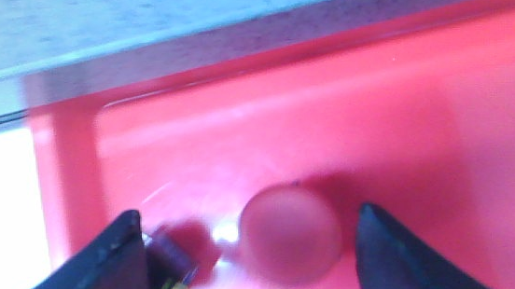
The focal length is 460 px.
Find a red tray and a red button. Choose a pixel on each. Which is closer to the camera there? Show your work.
Red tray: pixel (400, 110), depth ~ 23.7 cm
Red button: pixel (288, 232), depth ~ 16.2 cm
Depths: 16.2 < 23.7
Closer to the camera: red button
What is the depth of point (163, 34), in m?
0.160
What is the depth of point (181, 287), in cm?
20.5
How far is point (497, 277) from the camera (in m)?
0.220
